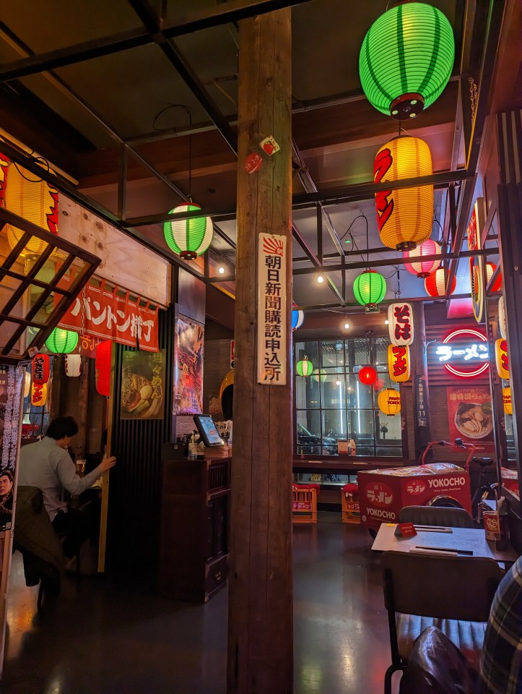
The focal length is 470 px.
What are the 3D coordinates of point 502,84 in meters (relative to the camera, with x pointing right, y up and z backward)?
(1.52, 1.65, -2.96)

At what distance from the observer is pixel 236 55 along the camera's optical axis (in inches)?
159

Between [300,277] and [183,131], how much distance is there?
22.1 feet

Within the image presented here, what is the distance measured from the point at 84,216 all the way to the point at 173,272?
63.0 inches

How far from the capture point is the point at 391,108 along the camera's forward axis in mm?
2830

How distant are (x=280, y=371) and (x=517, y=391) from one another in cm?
148

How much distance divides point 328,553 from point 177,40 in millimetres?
6395

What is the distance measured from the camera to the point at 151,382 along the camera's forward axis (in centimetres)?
602

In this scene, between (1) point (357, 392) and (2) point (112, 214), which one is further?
(1) point (357, 392)

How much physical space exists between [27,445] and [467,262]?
7.54 metres

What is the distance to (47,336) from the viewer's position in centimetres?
339

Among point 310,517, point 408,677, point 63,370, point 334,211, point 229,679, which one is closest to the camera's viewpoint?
point 408,677

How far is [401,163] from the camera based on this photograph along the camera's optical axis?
384 cm

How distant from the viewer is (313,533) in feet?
26.1

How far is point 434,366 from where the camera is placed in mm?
10914

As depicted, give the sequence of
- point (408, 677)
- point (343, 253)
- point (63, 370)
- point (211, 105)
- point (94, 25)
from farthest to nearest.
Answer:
1. point (63, 370)
2. point (343, 253)
3. point (94, 25)
4. point (211, 105)
5. point (408, 677)

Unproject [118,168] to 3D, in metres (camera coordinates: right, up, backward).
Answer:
(-1.53, 1.91, -5.02)

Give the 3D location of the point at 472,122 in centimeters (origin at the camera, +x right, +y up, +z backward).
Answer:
(140, 148, -310)

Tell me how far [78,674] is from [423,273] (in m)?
5.37

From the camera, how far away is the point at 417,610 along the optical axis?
7.92 ft

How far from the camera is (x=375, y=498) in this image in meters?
7.00

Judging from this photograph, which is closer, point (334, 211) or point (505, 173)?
point (505, 173)

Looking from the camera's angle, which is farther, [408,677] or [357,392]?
[357,392]
